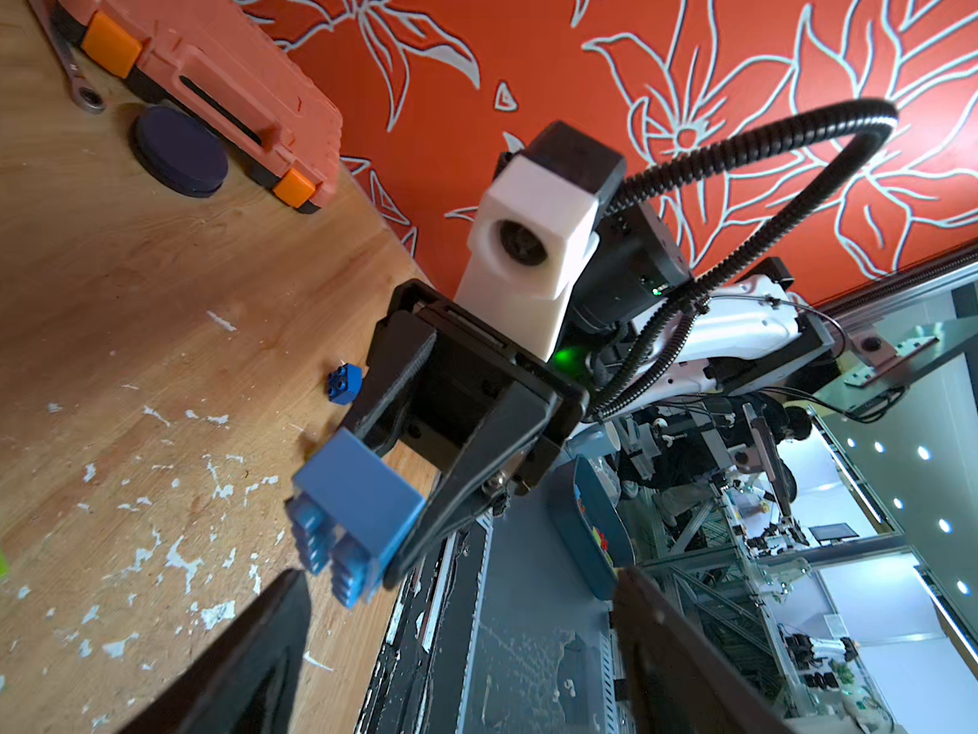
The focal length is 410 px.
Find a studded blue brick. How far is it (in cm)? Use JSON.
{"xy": [352, 511], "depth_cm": 12.4}
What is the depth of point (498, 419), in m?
0.172
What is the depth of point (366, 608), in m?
0.381
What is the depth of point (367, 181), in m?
0.764
